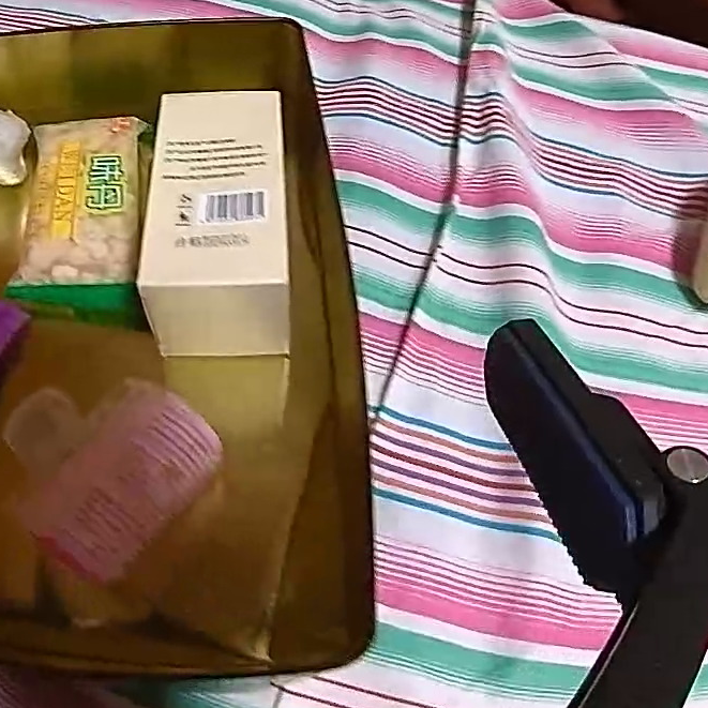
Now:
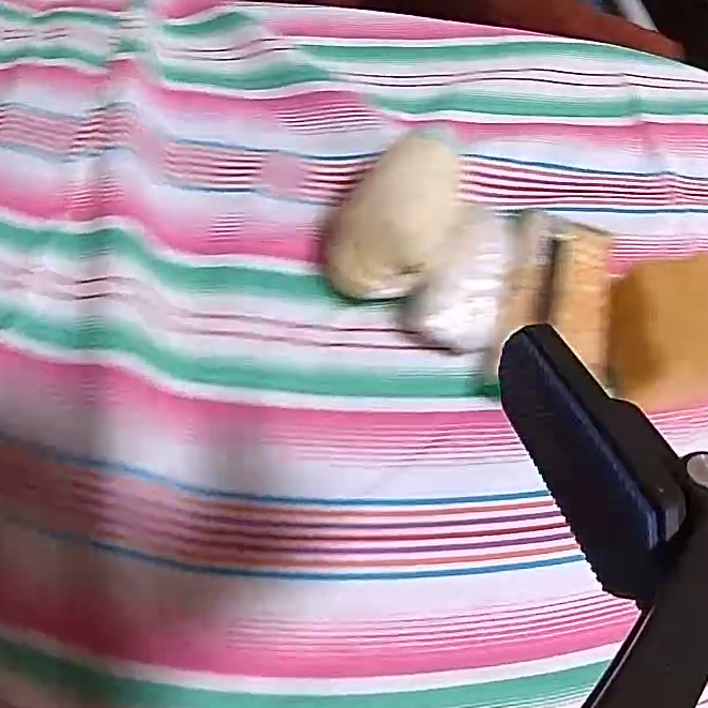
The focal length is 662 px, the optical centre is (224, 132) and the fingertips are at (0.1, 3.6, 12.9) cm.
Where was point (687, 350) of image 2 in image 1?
out of view
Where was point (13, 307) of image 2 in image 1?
[415, 288]
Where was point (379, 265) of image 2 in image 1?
out of view
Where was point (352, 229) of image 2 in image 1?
out of view
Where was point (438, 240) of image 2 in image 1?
out of view
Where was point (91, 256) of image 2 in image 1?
[493, 242]
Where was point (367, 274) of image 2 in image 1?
out of view
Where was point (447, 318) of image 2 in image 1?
out of view
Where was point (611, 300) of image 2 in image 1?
out of view
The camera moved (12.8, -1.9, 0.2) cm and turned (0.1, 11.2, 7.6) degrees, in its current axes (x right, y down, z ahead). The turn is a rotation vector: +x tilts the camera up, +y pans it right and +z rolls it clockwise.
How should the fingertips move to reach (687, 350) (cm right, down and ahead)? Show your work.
Same point in image 1: out of view, so can't triangulate
Depth ≈ 21.8 cm
Right of the camera ≈ 19.6 cm
Down from the camera ≈ 9.2 cm
From the fingertips = (right, down, depth) - fingertips = (19.6, 9.2, 21.8) - (0.1, 3.6, 12.9) = (19.5, 5.6, 8.9) cm
If I closed now, would that point be between the fingertips? no
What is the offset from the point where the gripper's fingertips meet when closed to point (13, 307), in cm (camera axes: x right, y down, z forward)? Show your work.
Same point in image 1: (415, 288)
Lens distortion: too large to triangulate
Depth ≈ 27.0 cm
Right of the camera ≈ -9.2 cm
Down from the camera ≈ 7.6 cm
From the fingertips = (right, down, depth) - fingertips = (-9.2, 7.6, 27.0) - (0.1, 3.6, 12.9) = (-9.3, 4.0, 14.1) cm
If I closed now, would that point be between the fingertips? no
